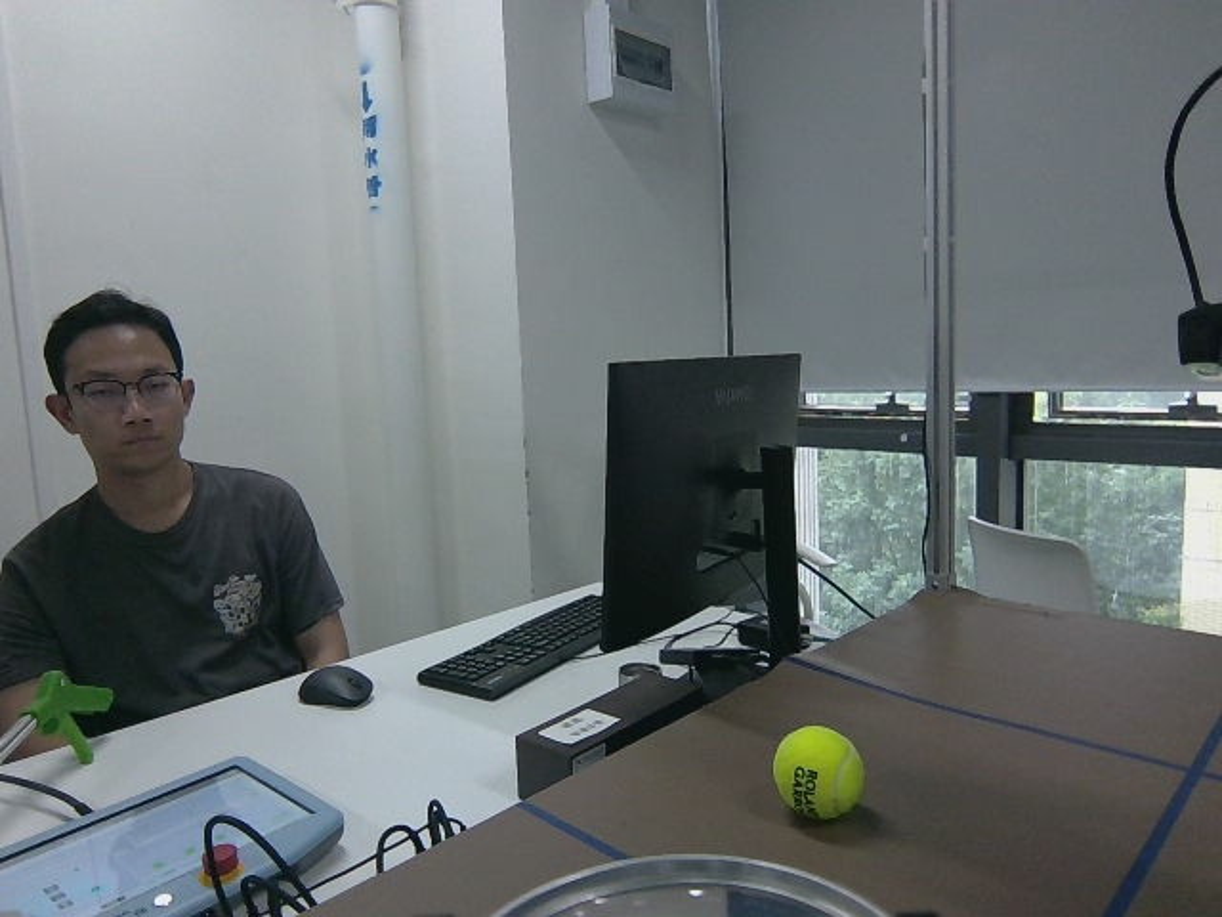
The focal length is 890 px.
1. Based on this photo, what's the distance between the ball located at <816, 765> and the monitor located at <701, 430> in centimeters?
around 50 cm
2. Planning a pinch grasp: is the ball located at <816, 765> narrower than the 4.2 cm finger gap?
no
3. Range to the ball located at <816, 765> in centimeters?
around 66 cm
